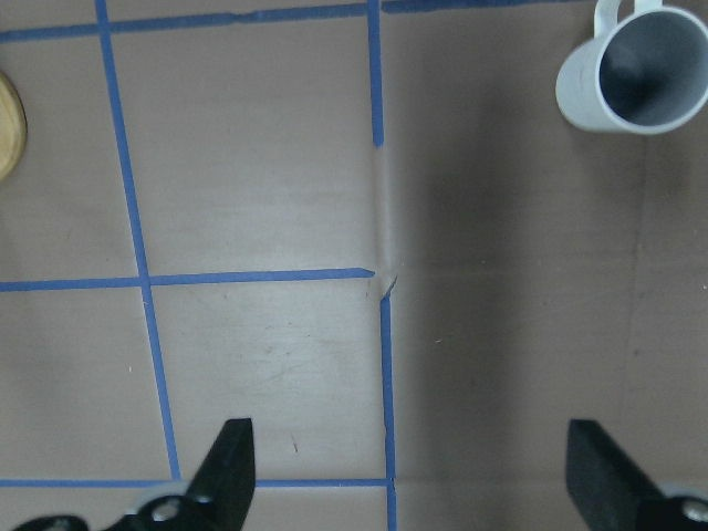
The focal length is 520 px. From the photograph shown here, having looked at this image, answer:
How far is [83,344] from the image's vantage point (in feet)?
1.752

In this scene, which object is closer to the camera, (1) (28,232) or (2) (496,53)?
(2) (496,53)

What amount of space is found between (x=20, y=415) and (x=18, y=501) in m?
0.116

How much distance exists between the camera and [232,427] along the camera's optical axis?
5.15 inches

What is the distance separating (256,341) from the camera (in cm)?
52.3

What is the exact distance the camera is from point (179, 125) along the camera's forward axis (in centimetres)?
47.1

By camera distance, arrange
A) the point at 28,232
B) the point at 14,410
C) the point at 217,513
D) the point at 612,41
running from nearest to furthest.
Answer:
the point at 217,513 < the point at 612,41 < the point at 28,232 < the point at 14,410

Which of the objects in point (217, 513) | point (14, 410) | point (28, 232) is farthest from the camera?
point (14, 410)

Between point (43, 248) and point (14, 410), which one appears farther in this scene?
point (14, 410)

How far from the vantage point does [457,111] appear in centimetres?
45.7

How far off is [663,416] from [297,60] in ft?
1.630

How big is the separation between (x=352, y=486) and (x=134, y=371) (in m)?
0.262

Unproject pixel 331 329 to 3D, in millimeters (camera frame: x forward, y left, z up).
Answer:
(516, 32, -64)

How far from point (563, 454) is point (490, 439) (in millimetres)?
87

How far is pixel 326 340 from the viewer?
0.520m

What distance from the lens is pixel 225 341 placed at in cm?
52.5

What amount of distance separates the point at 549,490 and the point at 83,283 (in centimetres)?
52.9

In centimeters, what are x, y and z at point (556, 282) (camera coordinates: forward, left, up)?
(49.3, -18.4, -1.7)

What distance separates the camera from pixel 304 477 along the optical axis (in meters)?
0.562

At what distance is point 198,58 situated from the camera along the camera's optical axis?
17.89 inches

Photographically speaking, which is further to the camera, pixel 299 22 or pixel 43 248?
pixel 43 248

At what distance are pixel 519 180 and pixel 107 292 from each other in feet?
1.358

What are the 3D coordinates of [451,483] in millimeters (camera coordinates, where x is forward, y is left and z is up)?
(555, -95, -236)
